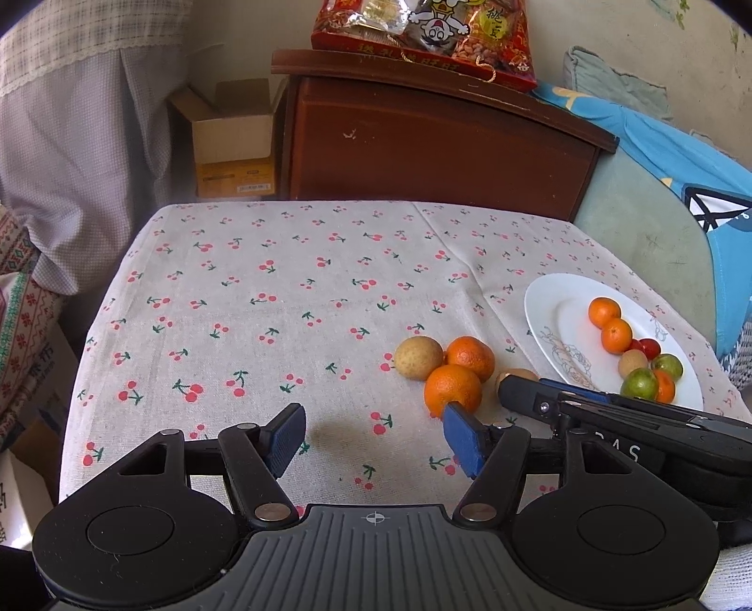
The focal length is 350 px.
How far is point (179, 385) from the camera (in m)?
0.170
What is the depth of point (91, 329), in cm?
18.2
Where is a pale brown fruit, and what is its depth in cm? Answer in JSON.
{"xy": [418, 356], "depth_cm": 19.2}
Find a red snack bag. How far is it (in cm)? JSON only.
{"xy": [423, 33], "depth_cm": 41.2}
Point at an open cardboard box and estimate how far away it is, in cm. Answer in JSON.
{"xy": [234, 137], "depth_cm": 42.1}
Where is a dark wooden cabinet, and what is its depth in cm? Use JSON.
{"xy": [423, 145], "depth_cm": 37.4}
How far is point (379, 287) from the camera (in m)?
0.266
